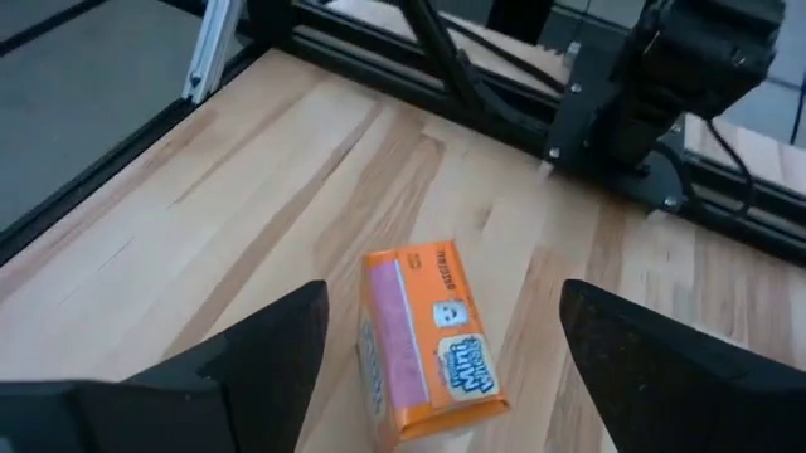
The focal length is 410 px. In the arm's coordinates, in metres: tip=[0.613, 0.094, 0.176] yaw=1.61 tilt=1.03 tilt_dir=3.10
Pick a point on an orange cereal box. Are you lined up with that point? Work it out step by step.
Orange cereal box: pixel (435, 391)
Going straight down, the gripper lands at: (419, 356)
Gap right in the image ≈ 0.006 m
Gap up in the image ≈ -0.012 m
Image right, in the arm's axes = (cos(yaw), sin(yaw)) = (cos(1.61), sin(1.61)) = (-0.039, 0.999)
Image up, in the arm's axes = (-sin(yaw), cos(yaw)) = (-0.999, -0.039)
Move = gap right * image right + gap up * image up = 0.006 * (-0.039, 0.999) + (-0.012) * (-0.999, -0.039) = (0.012, 0.006) m
Target = tip + move = (0.613, 0.094) + (0.012, 0.006) = (0.625, 0.100) m
Length of the move = sqrt(0.012^2 + 0.006^2) = 0.013 m
Lined up (within 0.02 m)? 0.013 < 0.02, so yes
